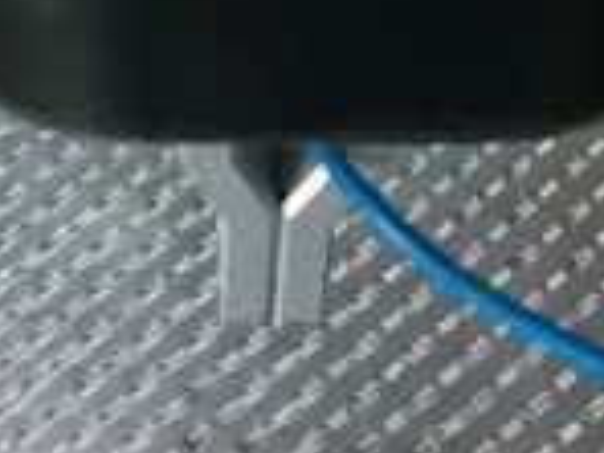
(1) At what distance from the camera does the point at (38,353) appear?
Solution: Looks like 457 mm.
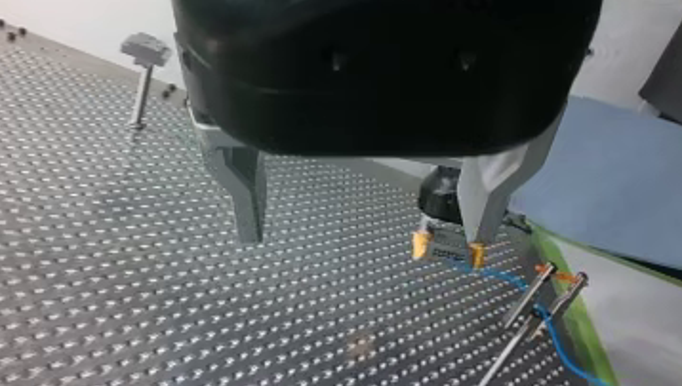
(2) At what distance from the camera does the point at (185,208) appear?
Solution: Looks like 591 mm.
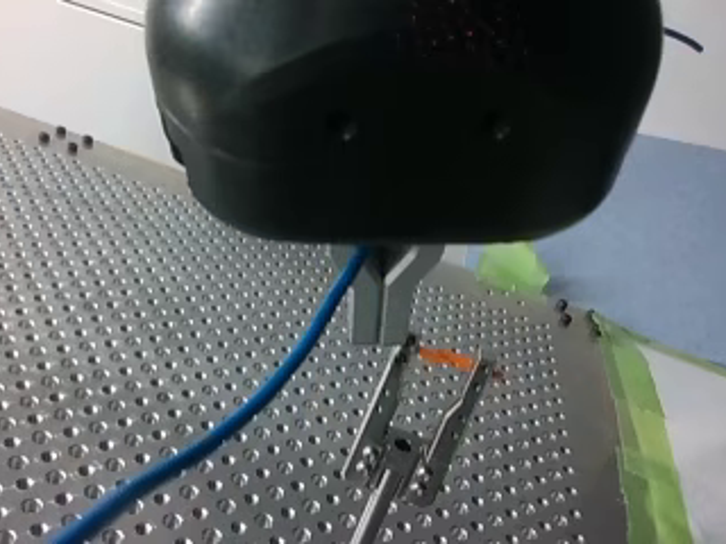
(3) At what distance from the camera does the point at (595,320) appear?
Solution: Looks like 665 mm.
